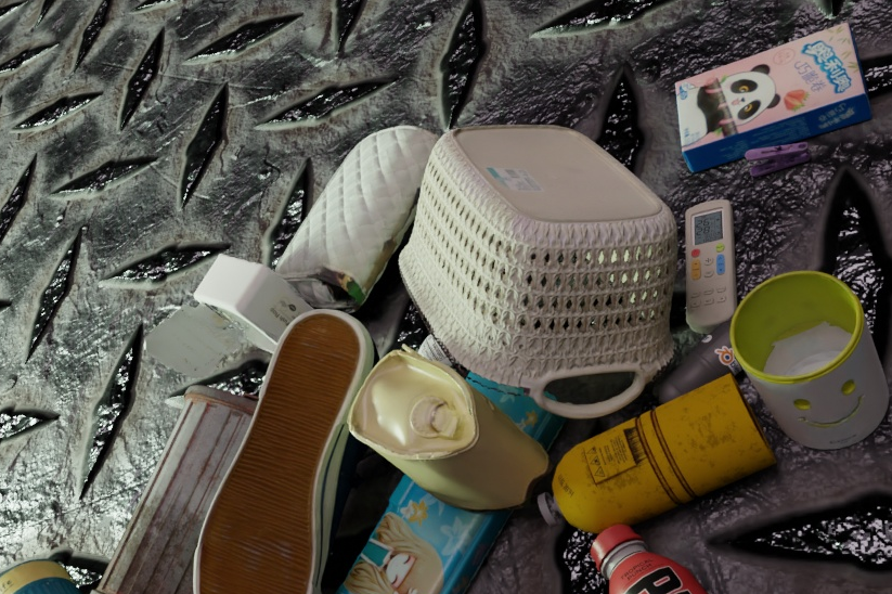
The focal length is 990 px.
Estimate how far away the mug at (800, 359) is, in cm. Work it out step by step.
Edge pixels: (781, 274), (841, 448)
True size ~ 12.4 cm
Apparent size = sqrt((841 - 781)**2 + (448 - 274)**2) = 184 px
Distance = focal length * true size / apparent size = 990 * 12.4 / 184 = 66.7 cm
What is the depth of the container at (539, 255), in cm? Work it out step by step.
Edge pixels: (552, 126), (554, 414)
True size ~ 22.4 cm
Apparent size = sqrt((554 - 552)**2 + (414 - 126)**2) = 288 px
Distance = focal length * true size / apparent size = 990 * 22.4 / 288 = 77.0 cm
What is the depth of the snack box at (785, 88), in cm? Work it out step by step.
Edge pixels: (678, 127), (861, 69)
True size ~ 16.4 cm
Apparent size = sqrt((861 - 678)**2 + (127 - 69)**2) = 192 px
Distance = focal length * true size / apparent size = 990 * 16.4 / 192 = 84.6 cm
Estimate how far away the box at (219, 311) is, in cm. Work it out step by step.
Edge pixels: (276, 272), (183, 376)
True size ~ 14.2 cm
Apparent size = sqrt((276 - 183)**2 + (376 - 272)**2) = 140 px
Distance = focal length * true size / apparent size = 990 * 14.2 / 140 = 100.4 cm
